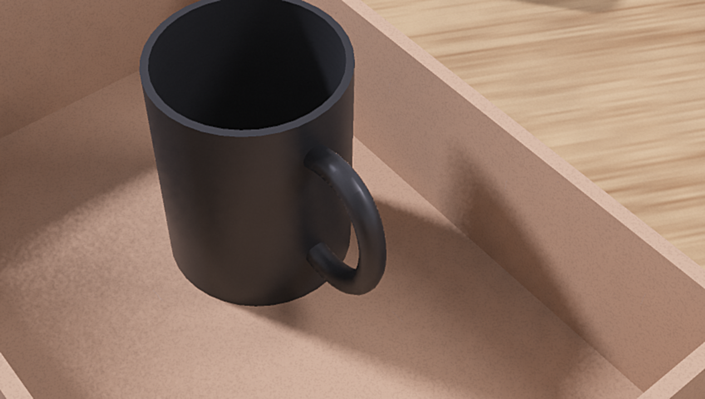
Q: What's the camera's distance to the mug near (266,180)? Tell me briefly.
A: Roughly 37.1 centimetres from the viewpoint.
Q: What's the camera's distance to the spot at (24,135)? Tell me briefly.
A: Roughly 48.6 centimetres from the viewpoint.
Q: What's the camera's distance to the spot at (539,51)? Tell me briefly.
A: Roughly 53.5 centimetres from the viewpoint.
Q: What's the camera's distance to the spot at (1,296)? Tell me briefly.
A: Roughly 42.8 centimetres from the viewpoint.
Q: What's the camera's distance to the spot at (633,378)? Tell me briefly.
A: Roughly 40.5 centimetres from the viewpoint.
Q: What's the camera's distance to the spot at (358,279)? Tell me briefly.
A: Roughly 38.4 centimetres from the viewpoint.
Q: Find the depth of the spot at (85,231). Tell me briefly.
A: About 45.0 centimetres.
